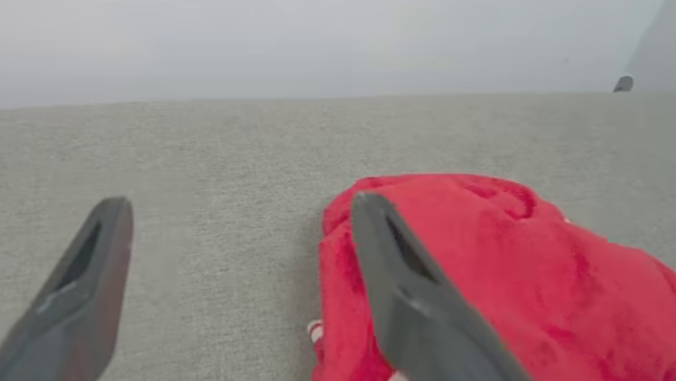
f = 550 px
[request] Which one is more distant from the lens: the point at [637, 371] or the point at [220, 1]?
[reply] point at [220, 1]
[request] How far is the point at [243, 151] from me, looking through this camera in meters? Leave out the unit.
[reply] 0.411
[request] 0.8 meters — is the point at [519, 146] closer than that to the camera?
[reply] yes
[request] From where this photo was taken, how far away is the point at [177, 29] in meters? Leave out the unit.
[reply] 0.553
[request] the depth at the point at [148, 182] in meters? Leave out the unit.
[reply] 0.365
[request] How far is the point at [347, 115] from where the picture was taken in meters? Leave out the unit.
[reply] 0.475
